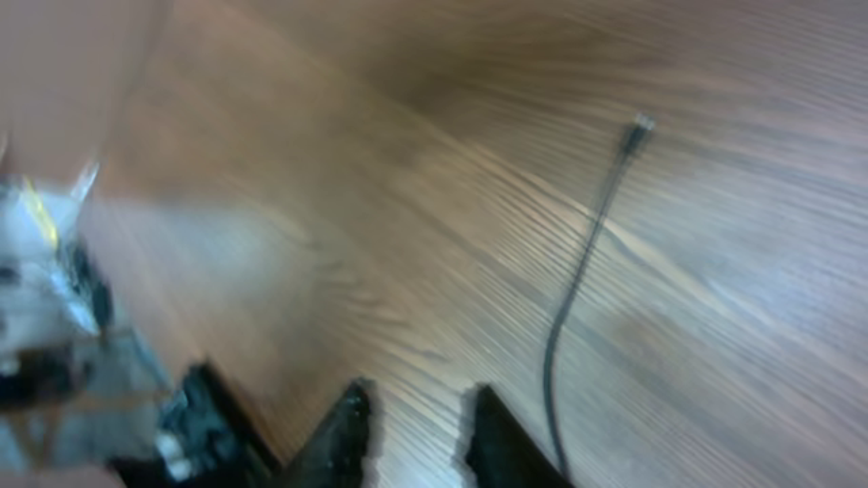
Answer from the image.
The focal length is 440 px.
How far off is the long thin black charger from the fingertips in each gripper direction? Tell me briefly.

15.0 cm to the right, 1.5 cm up and 25.1 cm forward from the fingertips.

